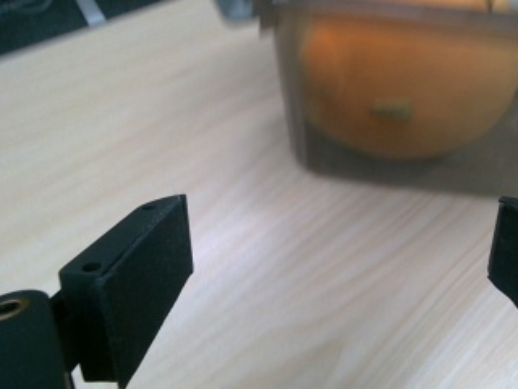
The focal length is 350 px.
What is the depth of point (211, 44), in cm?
33.2
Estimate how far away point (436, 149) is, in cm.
20.2
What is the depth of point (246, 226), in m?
0.22
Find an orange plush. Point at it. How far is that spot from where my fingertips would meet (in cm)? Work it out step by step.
Where the fingertips would meet: at (341, 214), depth ≈ 11.2 cm
Orange plush: at (410, 83), depth ≈ 16.5 cm
Forward = object depth - fingertip depth = 16.5 - 11.2 = 5.3 cm
Right of the fingertips ≈ 3.8 cm
Down from the fingertips ≈ -5.9 cm
Distance = √(forward² + right² + down²) = √(5.3² + 3.8² + (-5.9)²) = 8.8 cm
